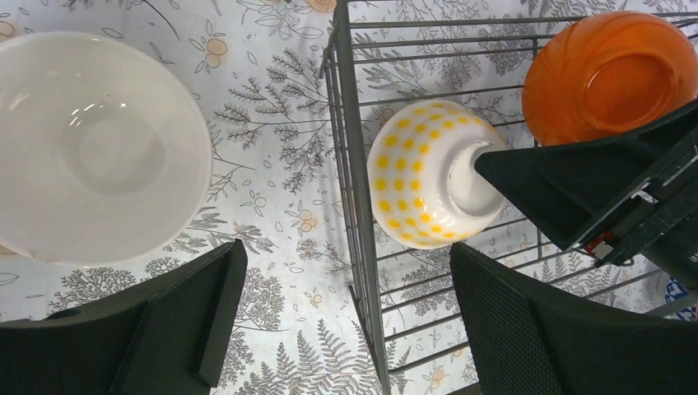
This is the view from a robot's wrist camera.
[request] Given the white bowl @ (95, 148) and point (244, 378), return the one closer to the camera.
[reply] the white bowl @ (95, 148)
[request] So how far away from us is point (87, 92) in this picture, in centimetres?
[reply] ~22.2 cm
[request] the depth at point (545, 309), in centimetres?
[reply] ~7.7 cm
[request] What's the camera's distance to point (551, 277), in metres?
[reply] ~0.384 m
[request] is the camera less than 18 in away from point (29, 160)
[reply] yes
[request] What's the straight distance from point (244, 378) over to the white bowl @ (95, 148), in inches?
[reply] ~8.0 in
